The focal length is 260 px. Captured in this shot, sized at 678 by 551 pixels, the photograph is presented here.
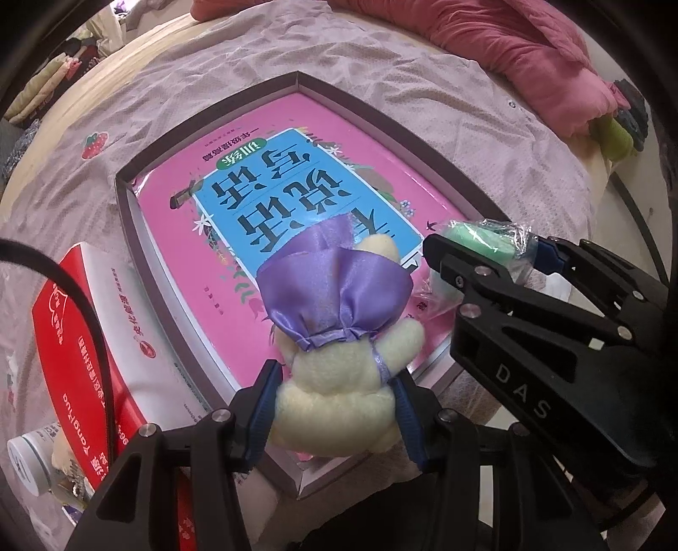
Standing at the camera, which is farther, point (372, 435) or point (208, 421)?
point (372, 435)

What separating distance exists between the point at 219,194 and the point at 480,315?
20.3 cm

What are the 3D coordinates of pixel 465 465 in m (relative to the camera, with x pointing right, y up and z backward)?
(0.034, -0.045, -0.052)

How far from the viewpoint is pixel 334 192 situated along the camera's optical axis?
190 millimetres

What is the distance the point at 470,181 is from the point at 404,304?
133mm

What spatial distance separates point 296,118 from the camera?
21.7cm

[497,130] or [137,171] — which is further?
[497,130]

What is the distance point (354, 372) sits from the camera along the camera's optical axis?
9.4 cm

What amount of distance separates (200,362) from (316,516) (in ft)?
0.465

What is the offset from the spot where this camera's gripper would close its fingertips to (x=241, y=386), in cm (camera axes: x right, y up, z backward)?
(-5.9, -2.2, -2.0)

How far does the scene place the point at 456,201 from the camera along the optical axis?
18.8cm

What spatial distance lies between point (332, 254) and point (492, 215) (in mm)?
150

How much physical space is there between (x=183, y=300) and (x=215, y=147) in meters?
0.151

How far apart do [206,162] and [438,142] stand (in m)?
0.220

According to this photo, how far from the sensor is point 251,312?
16.3 centimetres

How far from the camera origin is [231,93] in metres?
0.237

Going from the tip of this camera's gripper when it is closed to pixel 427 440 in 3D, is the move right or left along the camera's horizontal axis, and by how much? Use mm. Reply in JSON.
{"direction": "right", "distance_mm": 28}

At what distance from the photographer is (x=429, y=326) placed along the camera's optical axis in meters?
0.163

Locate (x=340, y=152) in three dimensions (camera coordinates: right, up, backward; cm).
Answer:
(0.4, 12.6, -20.4)

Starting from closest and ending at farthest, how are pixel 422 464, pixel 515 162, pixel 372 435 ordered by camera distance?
pixel 422 464, pixel 372 435, pixel 515 162

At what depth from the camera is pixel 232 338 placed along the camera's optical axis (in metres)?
0.158

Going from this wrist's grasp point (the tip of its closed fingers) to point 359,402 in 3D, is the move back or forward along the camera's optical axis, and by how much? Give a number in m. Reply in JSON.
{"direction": "back", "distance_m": 0.036}

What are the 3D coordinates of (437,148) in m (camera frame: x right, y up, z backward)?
(0.094, 0.137, -0.201)

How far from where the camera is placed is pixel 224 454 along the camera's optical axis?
2.39 inches

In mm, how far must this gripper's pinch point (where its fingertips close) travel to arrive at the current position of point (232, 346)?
72

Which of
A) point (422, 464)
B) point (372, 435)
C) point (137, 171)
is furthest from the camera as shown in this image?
point (137, 171)
